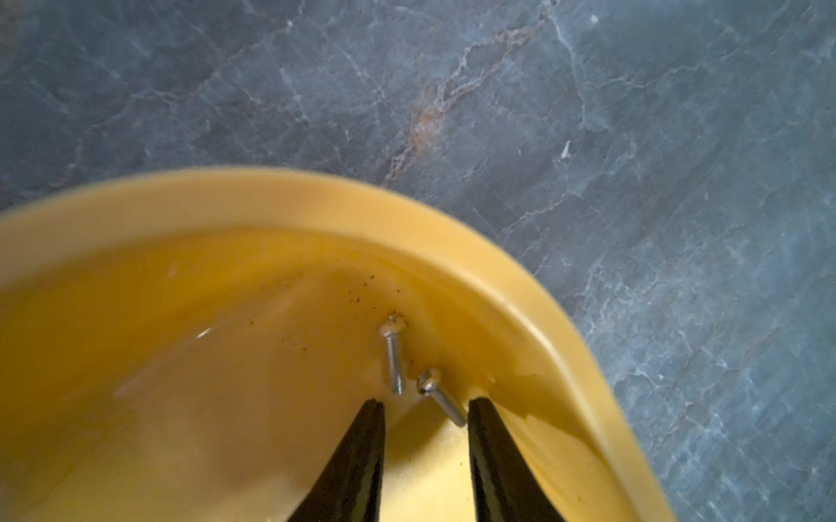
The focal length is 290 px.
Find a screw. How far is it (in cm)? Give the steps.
Position in the image: (431, 386)
Edges: (423, 372), (457, 425)
Size in the image = √((457 - 423)² + (425 - 372)²) = 63 px
Real size ≈ 2.2 cm
Distance = focal length × real size / size in the image = 290 × 2.2 / 63 = 10.1 cm
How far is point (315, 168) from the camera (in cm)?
9.4
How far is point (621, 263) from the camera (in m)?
0.122
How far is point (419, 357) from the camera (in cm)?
10.0
